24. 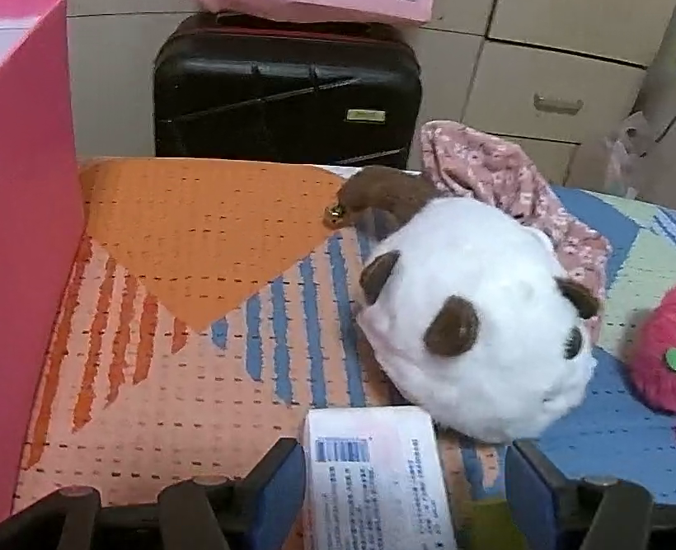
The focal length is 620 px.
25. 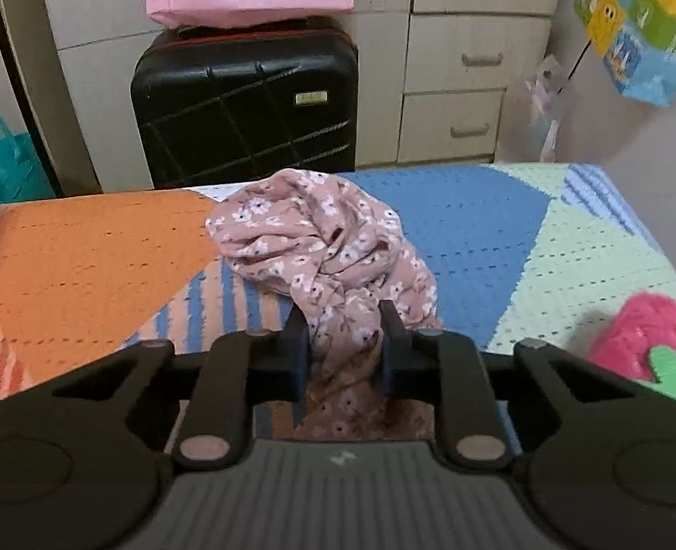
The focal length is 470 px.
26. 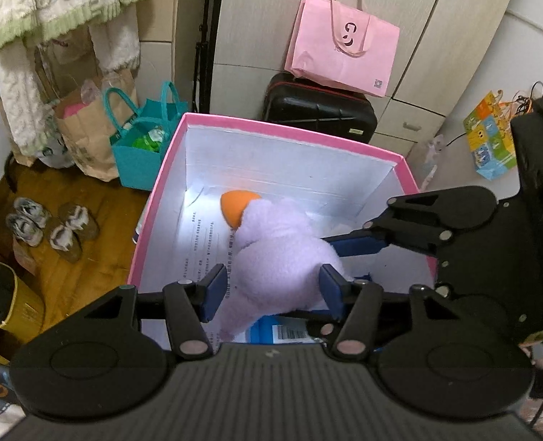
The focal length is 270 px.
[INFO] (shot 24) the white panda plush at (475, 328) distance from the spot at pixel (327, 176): 18 cm
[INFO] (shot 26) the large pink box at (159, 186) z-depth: 16 cm
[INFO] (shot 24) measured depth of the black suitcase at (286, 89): 75 cm
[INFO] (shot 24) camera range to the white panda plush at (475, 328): 17 cm
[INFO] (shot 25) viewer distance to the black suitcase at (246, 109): 66 cm
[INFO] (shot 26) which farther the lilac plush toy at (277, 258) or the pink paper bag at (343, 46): the pink paper bag
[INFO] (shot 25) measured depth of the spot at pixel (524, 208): 24 cm
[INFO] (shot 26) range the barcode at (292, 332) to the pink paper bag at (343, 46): 78 cm
